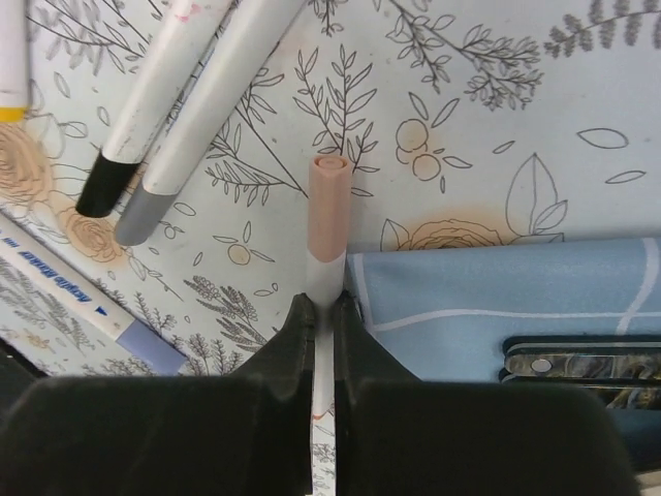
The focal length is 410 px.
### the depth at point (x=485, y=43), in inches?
Roughly 3.9 in.

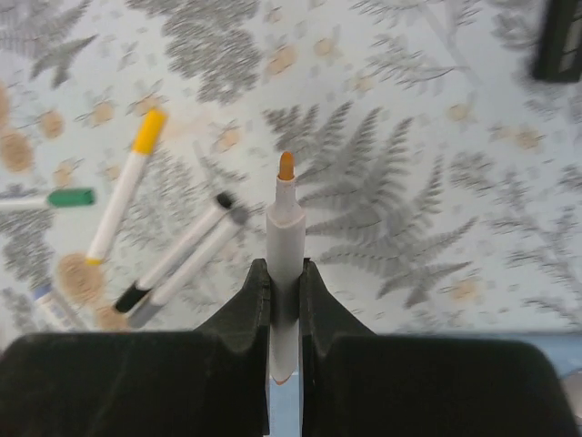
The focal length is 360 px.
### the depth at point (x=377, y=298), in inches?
Roughly 9.2 in.

